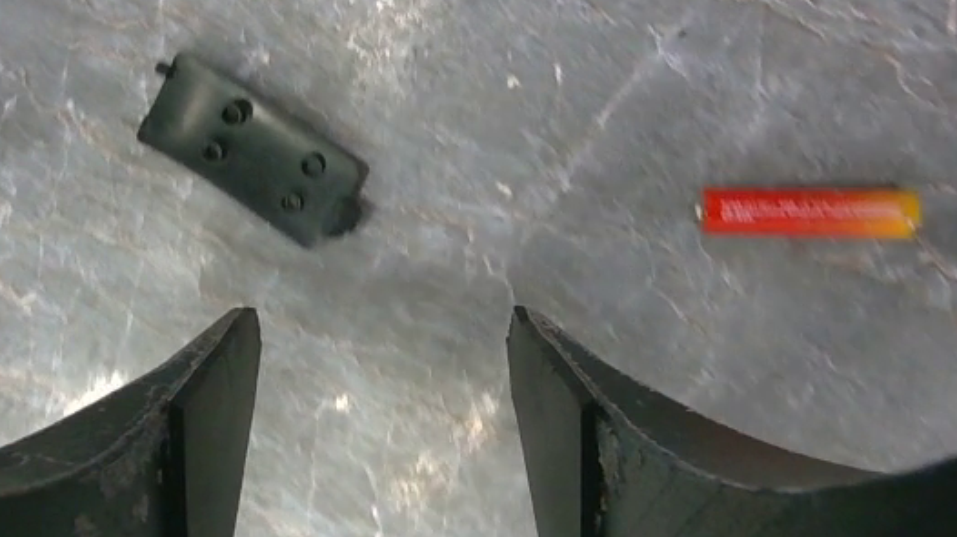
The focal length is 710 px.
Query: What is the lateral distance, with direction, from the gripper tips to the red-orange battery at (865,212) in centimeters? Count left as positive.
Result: -10.3
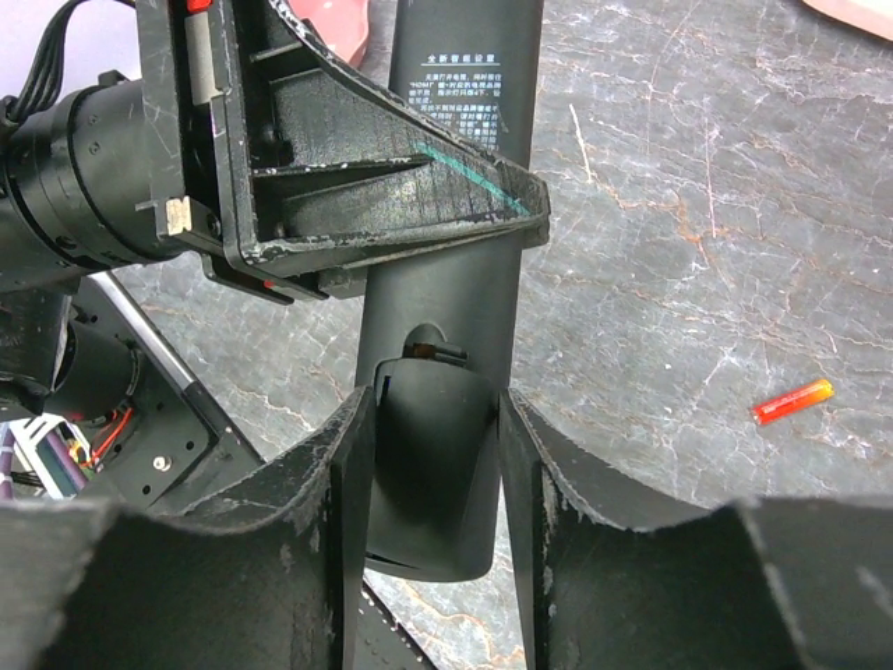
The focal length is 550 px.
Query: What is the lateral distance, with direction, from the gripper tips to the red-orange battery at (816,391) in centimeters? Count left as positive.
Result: -20.9
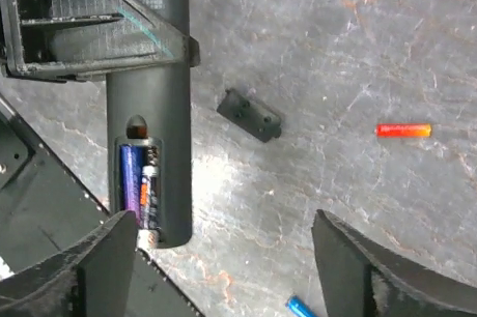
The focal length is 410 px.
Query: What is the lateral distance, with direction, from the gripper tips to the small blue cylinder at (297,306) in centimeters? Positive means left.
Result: -6.1
